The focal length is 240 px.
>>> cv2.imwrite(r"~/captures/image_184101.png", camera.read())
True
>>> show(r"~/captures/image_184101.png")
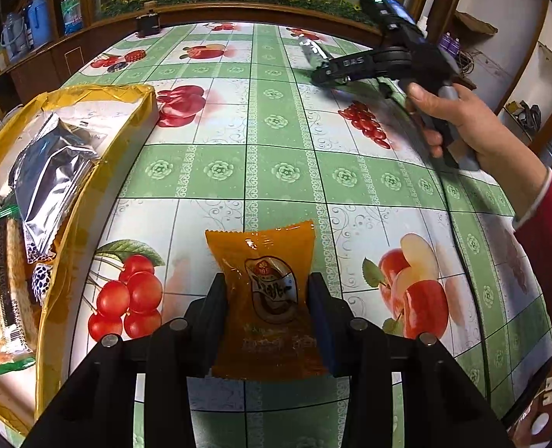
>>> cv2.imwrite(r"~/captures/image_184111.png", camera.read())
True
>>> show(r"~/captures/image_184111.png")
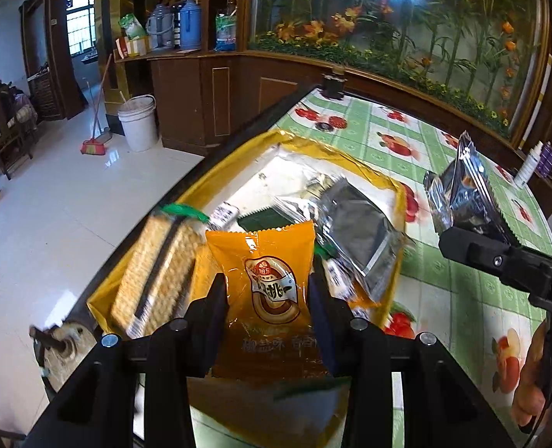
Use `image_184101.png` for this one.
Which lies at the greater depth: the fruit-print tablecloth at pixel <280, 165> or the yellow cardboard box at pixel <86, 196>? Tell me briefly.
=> The fruit-print tablecloth, by depth.
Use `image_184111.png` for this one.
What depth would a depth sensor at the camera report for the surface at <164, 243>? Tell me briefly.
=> Somewhere near 145 millimetres.
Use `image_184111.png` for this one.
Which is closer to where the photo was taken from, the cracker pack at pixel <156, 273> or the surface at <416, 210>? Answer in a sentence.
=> It looks like the cracker pack at pixel <156, 273> is nearer.
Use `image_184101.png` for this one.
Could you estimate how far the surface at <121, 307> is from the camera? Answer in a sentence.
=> It's about 113 millimetres away.
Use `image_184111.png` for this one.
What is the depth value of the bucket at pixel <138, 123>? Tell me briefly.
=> Depth: 1432 millimetres.
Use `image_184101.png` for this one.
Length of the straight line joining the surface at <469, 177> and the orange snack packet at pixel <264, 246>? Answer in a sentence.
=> It's about 307 millimetres.
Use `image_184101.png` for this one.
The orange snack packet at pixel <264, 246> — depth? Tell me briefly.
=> Close to 121 millimetres.
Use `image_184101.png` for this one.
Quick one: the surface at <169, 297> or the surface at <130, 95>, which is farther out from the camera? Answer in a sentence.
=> The surface at <130, 95> is more distant.
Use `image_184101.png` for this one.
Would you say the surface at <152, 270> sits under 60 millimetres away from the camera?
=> No.
